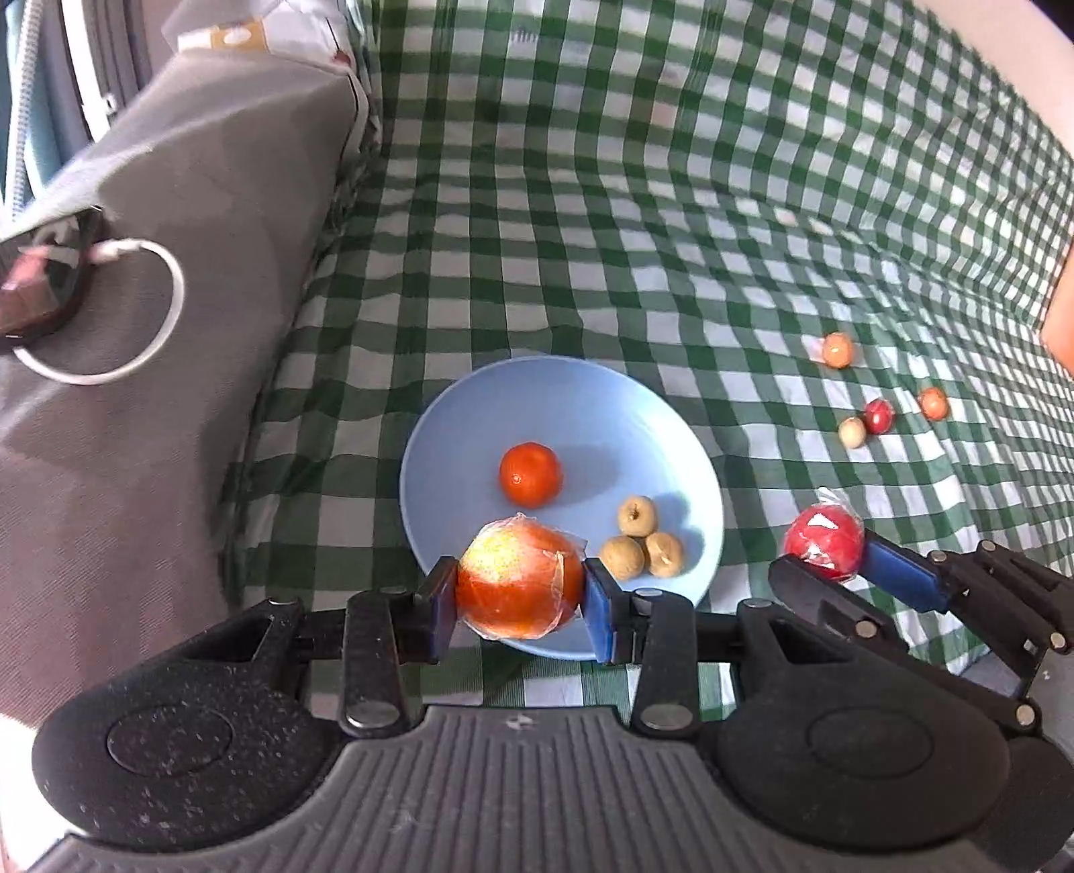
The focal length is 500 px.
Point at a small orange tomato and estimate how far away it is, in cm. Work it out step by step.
Position in the image: (529, 473)
Endpoints: (522, 444), (538, 508)
Size in the image = √((538 - 522)² + (508 - 444)²) = 66 px
True size ≈ 3.9 cm
Depth = focal length × true size / size in the image = 500 × 3.9 / 66 = 29.5 cm
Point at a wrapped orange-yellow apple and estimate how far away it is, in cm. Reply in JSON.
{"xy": [517, 585], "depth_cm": 12.5}
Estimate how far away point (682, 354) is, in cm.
40.4
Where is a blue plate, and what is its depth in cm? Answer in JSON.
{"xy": [603, 410], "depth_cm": 33.9}
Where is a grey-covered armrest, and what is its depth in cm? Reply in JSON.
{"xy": [168, 268], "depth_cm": 17.7}
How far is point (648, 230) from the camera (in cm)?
48.1
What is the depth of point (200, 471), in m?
0.193
